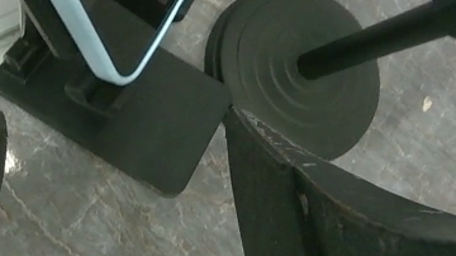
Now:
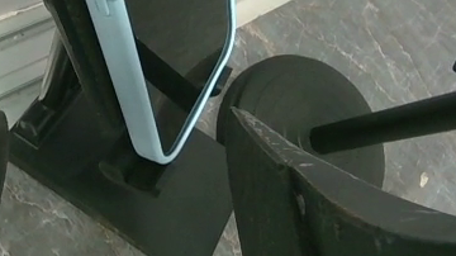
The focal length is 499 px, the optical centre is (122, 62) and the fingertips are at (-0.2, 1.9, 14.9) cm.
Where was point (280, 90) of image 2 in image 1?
[267, 17]
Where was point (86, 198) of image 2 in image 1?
[74, 126]
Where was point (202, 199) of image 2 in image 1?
[182, 124]
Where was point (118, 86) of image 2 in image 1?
[59, 10]
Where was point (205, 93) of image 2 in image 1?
[168, 18]
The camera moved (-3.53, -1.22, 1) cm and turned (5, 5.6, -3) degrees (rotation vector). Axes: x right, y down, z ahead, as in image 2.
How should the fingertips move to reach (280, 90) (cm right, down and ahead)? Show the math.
In image 1: (267, 17)
Lens distortion: small
Corrected for the turn = (267, 17) rotated by (-5, -5.6, 3) degrees = (216, 67)
Shift in x = 216 - 280 = -64 px
Pixels from centre = 216 - 122 = 94 px
Depth = (focal length · move right - pixels from centre · move ahead) / shift = (499 · (-3.53) - 94 · 1) / (-64) = (-1761.47 - 94) / (-64) = -1855.47 / (-64) = 29.0 cm
Right of the camera = (x - centre x) · depth / focal length = (280 - 122) · 29.0 / 499 = 9.2 cm
Down from the camera = (y - centre y) · depth / focal length = (90 - 62) · 29.0 / 499 = 1.6 cm
Offset = (right, down, depth) - fingertips = (9.2, 1.6, 29.0) - (-0.2, 1.9, 14.9) = (9.4, -0.3, 14.1) cm
Would the fingertips close on that exact spot? no
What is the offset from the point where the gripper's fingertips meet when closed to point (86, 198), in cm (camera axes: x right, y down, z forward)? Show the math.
In image 1: (74, 126)
Lens distortion: small
Corrected for the turn = (74, 126) rotated by (-5, -5.6, 3) degrees = (18, 168)
Shift in x = 18 - 86 = -68 px
Pixels from centre = 18 - 122 = -104 px
Depth = (focal length · move right - pixels from centre · move ahead) / shift = (499 · (-3.53) - (-104) · 1) / (-68) = (-1761.47 - (-104)) / (-68) = -1657.47 / (-68) = 24.4 cm
Right of the camera = (x - centre x) · depth / focal length = (86 - 122) · 24.4 / 499 = -1.8 cm
Down from the camera = (y - centre y) · depth / focal length = (198 - 62) · 24.4 / 499 = 6.7 cm
Offset = (right, down, depth) - fingertips = (-1.8, 6.7, 24.4) - (-0.2, 1.9, 14.9) = (-1.6, 4.8, 9.5) cm
Would the fingertips close on that exact spot? no
